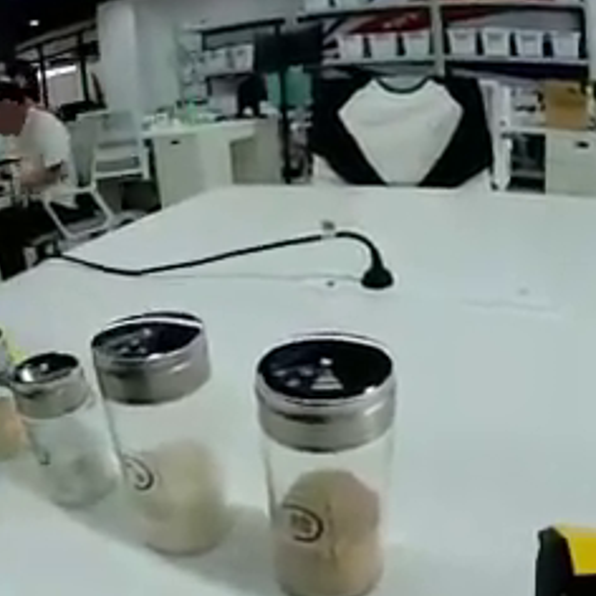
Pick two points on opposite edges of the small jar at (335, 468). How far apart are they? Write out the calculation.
True size ≈ 4.9 cm
Endpoints: (266, 468), (390, 468)
Size in the image = 390 - 266 = 124 px
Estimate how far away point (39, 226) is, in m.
2.334
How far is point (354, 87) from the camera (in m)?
1.301
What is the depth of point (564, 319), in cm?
45.9
